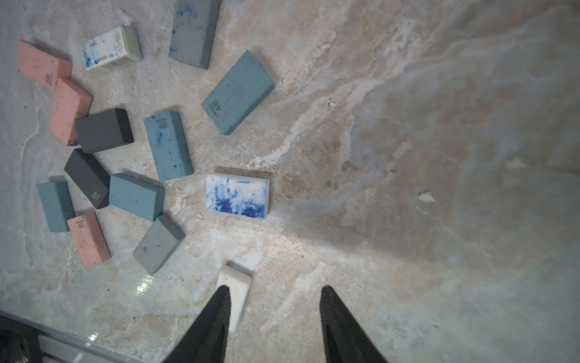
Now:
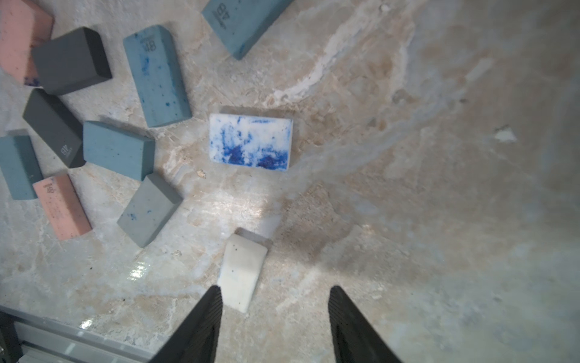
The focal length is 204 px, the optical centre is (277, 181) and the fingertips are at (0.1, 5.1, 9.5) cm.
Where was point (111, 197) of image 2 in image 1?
[128, 232]
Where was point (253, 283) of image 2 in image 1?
[241, 306]
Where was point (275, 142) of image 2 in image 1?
[255, 198]
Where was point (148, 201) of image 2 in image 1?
[158, 237]
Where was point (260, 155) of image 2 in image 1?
[244, 207]
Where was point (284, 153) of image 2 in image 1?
[262, 206]
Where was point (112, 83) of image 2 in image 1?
[134, 145]
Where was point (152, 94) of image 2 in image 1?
[164, 158]
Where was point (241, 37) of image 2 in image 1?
[229, 122]
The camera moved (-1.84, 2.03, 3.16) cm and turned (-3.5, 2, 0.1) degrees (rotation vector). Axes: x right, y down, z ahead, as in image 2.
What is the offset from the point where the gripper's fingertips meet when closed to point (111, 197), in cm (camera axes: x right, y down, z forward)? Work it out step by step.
Match in image 1: (128, 232)
Lens distortion: small, but non-square pixels can throw off triangulation
Depth ≈ 14.8 cm
Right of the camera = (x − centre x) × depth / focal length = (111 − 277) × 14.8 / 204 = -12.0 cm
Down from the camera = (y − centre y) × depth / focal length = (197 − 181) × 14.8 / 204 = 1.2 cm
Offset = (right, down, depth) − fingertips = (-12.0, 1.2, 14.8) − (0.1, 5.1, 9.5) = (-12.1, -3.9, 5.3) cm
Would the fingertips close on that exact spot? no
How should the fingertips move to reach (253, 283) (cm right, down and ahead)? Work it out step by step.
Match in image 1: (241, 306)
Lens distortion: small
Corrected for the turn = (241, 306) rotated by (3.5, -2, -0.1) degrees = (235, 290)
Shift in x = 235 − 253 = -18 px
Pixels from centre = 235 − 277 = -42 px
Depth = (focal length × move right − pixels from centre × move ahead) / shift = (204 × (-1.84) − (-42) × 3.16) / (-18) = (-375.36 − (-132.72)) / (-18) = -242.64 / (-18) = 13.5 cm
Right of the camera ≈ -1.5 cm
Down from the camera ≈ 6.2 cm
Offset = (right, down, depth) − fingertips = (-1.5, 6.2, 13.5) − (0.1, 5.1, 9.5) = (-1.6, 1.1, 4.0) cm
Would the fingertips close on that exact spot? no
